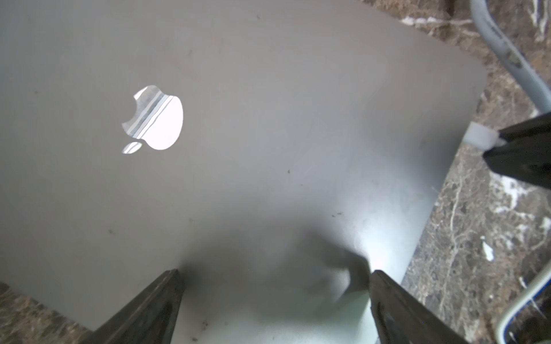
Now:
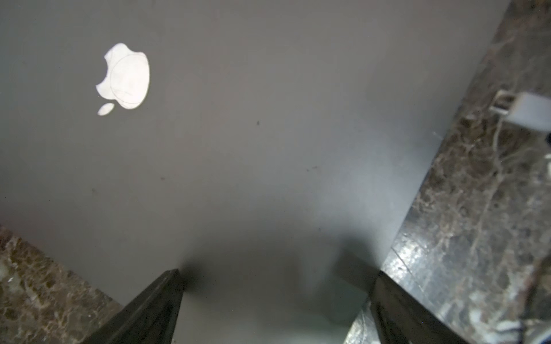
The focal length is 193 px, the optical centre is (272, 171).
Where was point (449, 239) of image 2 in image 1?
[425, 298]
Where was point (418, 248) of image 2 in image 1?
hidden
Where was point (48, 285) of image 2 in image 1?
out of view
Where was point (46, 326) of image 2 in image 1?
out of view
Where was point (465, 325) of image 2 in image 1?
out of view
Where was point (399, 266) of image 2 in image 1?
hidden
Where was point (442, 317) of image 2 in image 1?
out of view
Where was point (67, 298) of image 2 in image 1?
out of view
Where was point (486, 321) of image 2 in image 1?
out of view
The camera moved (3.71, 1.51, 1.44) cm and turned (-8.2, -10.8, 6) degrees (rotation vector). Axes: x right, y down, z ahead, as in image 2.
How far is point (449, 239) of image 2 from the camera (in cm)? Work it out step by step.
Match in image 1: (425, 298)
Lens distortion: small, but non-square pixels can throw off triangulation
Depth ≈ 9.4 cm
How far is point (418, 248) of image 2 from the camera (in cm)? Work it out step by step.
Match in image 1: hidden, so can't triangulate
Depth ≈ 9.6 cm
